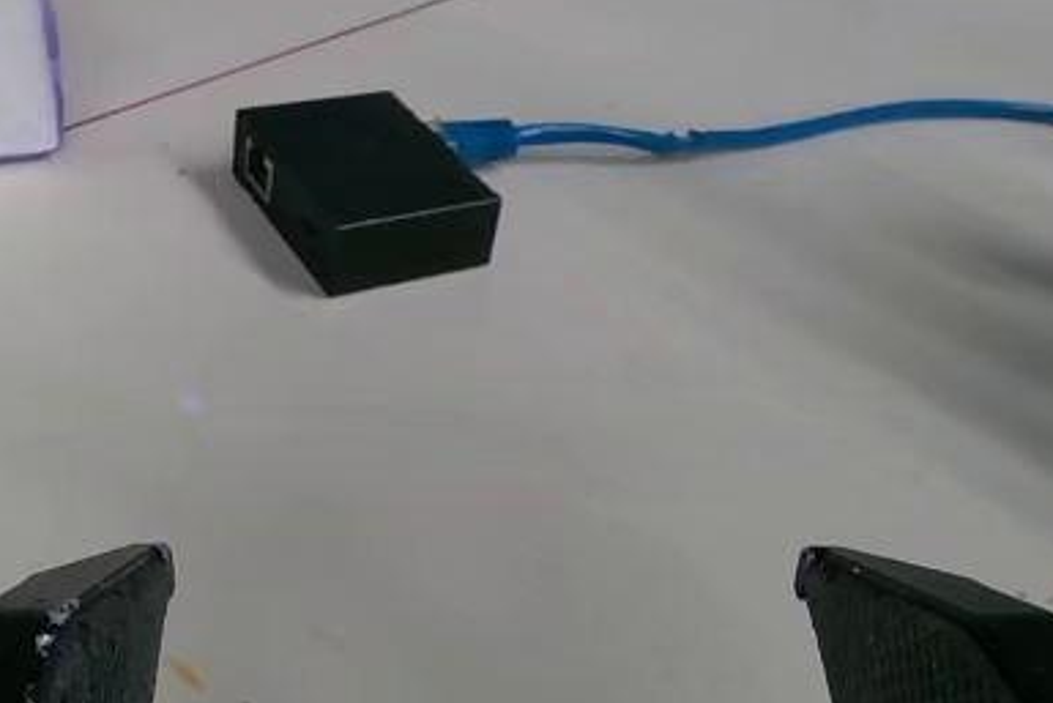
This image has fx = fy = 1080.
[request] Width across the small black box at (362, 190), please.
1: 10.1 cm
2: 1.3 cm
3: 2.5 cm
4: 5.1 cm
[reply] 4
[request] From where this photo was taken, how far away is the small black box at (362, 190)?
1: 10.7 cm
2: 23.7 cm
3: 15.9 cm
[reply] 2
